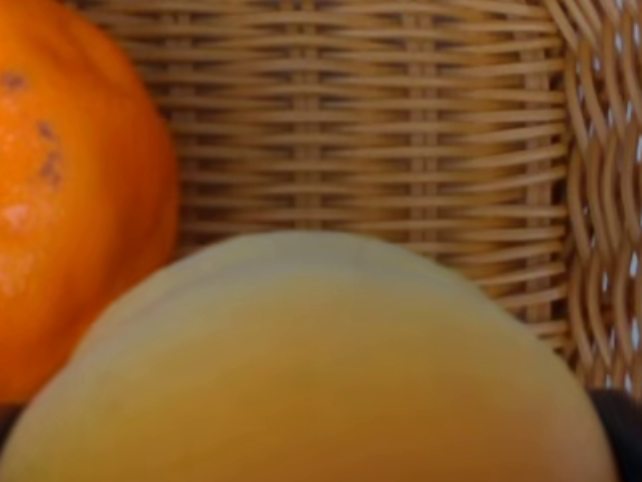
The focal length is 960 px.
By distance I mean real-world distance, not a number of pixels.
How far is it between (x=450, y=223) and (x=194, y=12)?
3.11 inches

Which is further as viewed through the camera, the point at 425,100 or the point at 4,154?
the point at 425,100

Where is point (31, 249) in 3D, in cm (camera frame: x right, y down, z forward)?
(-4.9, 0.1, 16.1)

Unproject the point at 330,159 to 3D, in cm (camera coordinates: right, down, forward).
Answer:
(0.2, -1.9, 22.9)

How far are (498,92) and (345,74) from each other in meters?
0.037

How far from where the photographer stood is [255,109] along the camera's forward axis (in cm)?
22.7

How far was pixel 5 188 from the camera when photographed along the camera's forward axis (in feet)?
0.525

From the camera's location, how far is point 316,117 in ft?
0.752

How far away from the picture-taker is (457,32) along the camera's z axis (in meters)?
0.234

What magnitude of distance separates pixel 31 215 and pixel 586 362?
138 millimetres

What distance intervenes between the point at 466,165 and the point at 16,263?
4.53 inches

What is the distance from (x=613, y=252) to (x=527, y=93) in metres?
0.043

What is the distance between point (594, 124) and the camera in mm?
229

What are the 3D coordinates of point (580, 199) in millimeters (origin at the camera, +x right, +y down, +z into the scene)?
(62, -10, 235)

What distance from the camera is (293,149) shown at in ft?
0.751

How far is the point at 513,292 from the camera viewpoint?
23.4 cm

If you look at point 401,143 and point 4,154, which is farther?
point 401,143

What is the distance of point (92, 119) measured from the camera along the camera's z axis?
0.548ft

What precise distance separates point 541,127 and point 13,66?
0.129m

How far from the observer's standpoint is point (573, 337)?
235 millimetres
